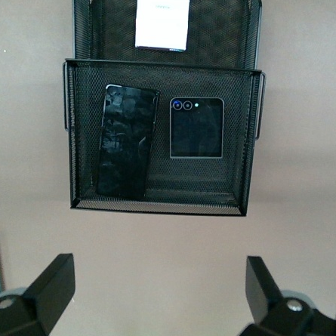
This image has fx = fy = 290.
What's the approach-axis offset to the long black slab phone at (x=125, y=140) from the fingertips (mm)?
239
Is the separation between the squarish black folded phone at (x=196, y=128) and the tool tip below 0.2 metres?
Nope
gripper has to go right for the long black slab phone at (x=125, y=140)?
Nope
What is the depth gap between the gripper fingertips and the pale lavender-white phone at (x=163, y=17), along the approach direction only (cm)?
29.1
